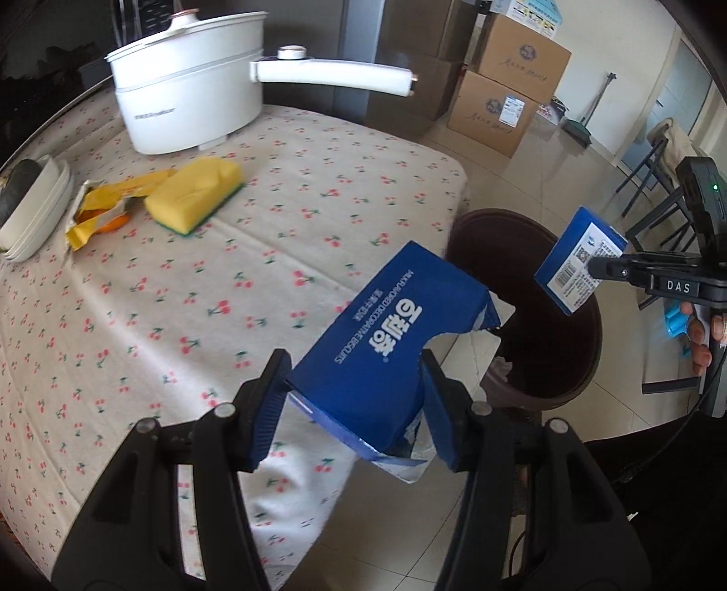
Q1. Is pixel (478, 125) nearer the camera than pixel (278, 503), or is it the reverse? Answer in a sentence.
A1. Between pixel (478, 125) and pixel (278, 503), the lens is nearest to pixel (278, 503).

Q2. Guess how far pixel (554, 158) is from the lens. Give it in meters. Answer in a sentence.
A2. Along the camera's viewing axis, pixel (554, 158) is 1.158 m out.

Q3. camera to pixel (520, 201) distance pls
Give it in meters. Answer in a sentence.
A3. Looking through the camera, pixel (520, 201) is about 0.833 m away.

Q4. Which one is deeper in the image, pixel (248, 455) or pixel (362, 436)? Answer in a sentence.
A4. Looking at pixel (362, 436) and pixel (248, 455), the one further back is pixel (362, 436).

